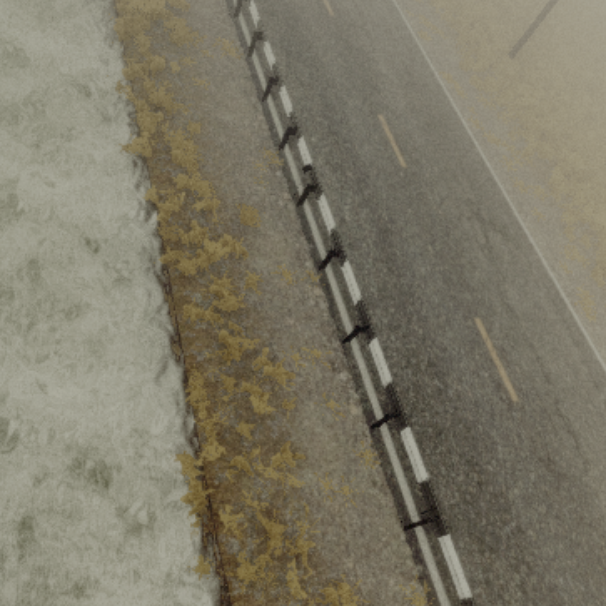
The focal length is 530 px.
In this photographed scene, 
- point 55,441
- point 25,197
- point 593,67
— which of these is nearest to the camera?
point 55,441

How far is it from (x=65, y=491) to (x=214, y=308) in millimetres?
4511

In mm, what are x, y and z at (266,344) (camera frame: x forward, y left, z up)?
(11499, 808, -894)

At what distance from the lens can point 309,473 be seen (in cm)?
1035

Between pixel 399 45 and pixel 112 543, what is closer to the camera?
pixel 112 543

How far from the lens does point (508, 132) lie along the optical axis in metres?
19.7

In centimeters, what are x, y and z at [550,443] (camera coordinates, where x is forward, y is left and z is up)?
(1243, -563, -320)

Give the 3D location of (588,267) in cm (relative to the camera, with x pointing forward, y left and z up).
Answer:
(1701, -891, 111)

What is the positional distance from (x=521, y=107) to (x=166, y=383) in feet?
59.6

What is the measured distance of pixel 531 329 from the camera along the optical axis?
46.7 ft

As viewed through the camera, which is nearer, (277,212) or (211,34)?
(277,212)

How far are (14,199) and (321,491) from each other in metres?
9.21

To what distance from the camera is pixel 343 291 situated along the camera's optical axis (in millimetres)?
12799

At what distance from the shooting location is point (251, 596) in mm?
8971

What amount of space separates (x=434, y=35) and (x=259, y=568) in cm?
2079

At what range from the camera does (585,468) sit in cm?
1241

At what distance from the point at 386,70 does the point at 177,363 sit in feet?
43.3

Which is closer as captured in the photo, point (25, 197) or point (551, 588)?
point (551, 588)

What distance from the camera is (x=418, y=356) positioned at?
12471 mm

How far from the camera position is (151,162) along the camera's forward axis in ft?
43.5

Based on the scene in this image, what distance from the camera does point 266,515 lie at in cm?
967

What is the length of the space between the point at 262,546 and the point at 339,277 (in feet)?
20.5

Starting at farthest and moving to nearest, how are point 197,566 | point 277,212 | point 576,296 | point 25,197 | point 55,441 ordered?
point 576,296, point 277,212, point 25,197, point 55,441, point 197,566
